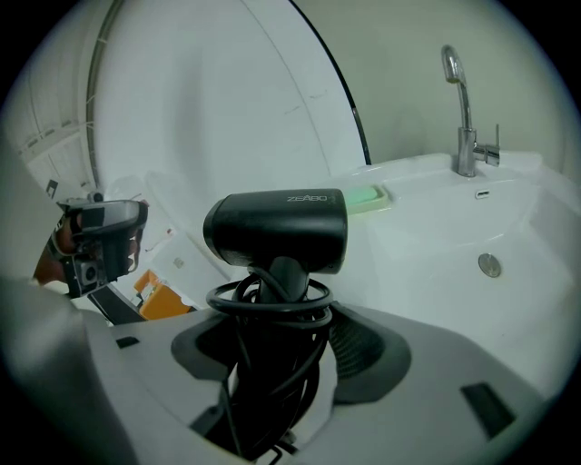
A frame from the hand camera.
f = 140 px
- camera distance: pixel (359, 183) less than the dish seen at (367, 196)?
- no
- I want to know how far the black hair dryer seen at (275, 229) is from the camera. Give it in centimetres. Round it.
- 10 centimetres
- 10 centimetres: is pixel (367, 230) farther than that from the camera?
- yes
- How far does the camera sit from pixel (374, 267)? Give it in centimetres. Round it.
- 19 centimetres
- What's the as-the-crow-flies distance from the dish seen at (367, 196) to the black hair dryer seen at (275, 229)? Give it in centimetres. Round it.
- 24 centimetres
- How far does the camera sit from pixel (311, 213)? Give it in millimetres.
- 99 millimetres
